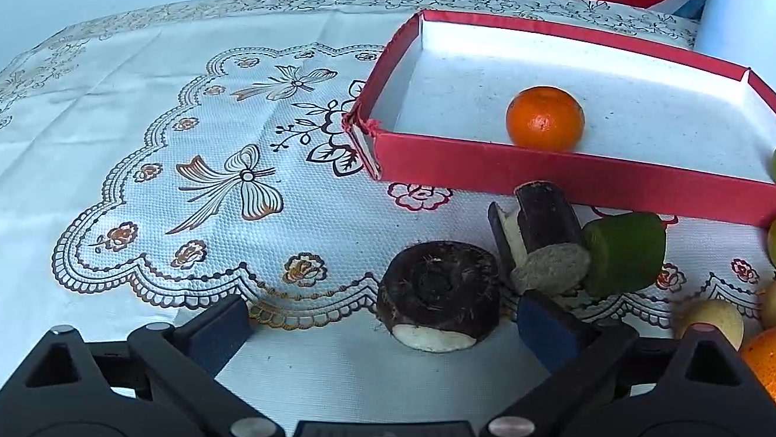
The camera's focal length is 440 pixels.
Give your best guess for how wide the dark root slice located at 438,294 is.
0.041 meters

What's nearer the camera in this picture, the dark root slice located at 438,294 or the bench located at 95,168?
the dark root slice

